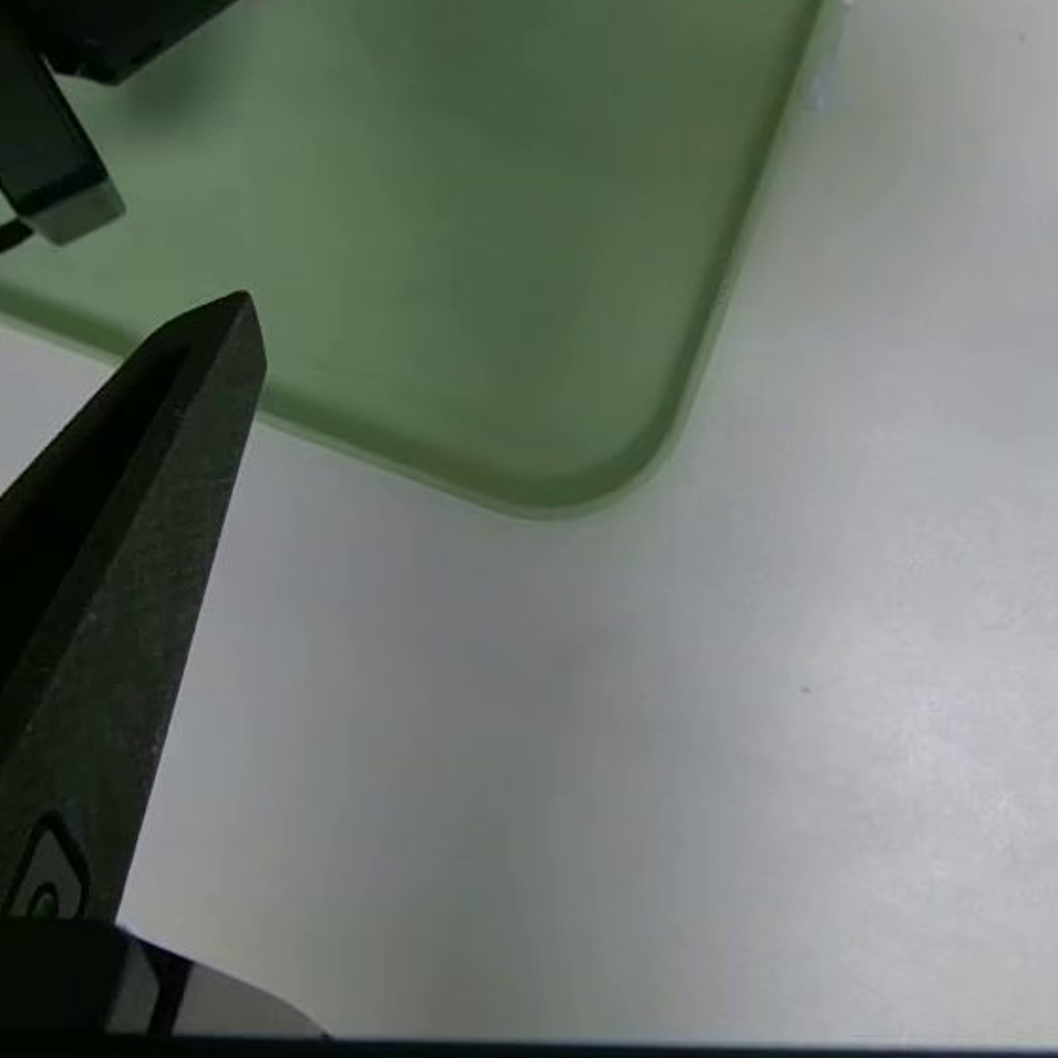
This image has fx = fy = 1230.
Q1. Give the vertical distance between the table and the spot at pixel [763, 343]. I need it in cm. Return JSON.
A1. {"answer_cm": 0.0}

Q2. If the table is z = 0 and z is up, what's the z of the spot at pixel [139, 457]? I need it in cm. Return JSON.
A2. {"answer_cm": 19.7}

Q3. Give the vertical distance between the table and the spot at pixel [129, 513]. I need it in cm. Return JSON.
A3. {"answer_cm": 20.4}

